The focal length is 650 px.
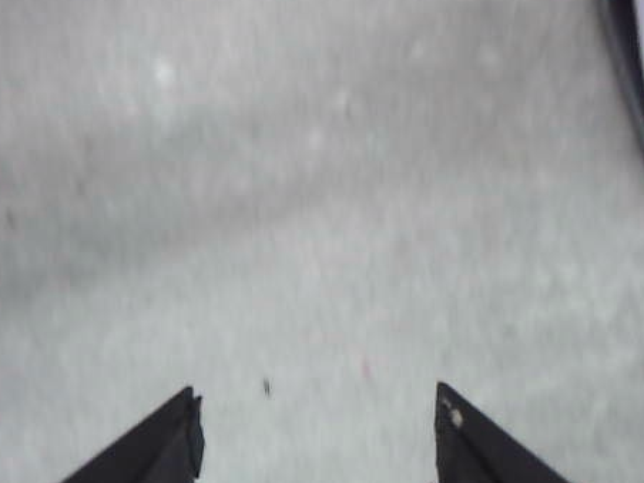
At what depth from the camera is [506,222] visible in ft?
0.994

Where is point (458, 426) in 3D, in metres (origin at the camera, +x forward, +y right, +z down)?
(0.109, 0.023, 0.031)

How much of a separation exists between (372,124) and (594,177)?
0.111 metres

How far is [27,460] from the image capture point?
0.845 ft

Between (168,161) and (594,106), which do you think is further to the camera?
(594,106)

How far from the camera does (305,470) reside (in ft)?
0.908

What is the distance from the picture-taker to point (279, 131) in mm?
287

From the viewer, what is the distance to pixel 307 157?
0.288 metres

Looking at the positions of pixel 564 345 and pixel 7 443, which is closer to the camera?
pixel 7 443

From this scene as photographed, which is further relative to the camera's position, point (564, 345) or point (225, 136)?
point (564, 345)

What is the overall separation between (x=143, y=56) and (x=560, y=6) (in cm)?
19.8

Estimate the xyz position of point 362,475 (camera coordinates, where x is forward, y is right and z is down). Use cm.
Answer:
(28.1, 1.8, 10.2)

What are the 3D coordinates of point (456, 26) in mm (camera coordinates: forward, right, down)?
(305, 63, -100)

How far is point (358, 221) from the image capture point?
290 mm

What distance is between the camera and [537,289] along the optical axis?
0.995ft

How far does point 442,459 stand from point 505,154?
216 millimetres

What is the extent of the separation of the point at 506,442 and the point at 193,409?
5.6 cm

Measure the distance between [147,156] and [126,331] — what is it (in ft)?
0.245

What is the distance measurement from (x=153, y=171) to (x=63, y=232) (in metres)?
0.044

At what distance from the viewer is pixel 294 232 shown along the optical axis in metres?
0.284

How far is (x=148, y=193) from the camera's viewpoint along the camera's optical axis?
0.275 meters
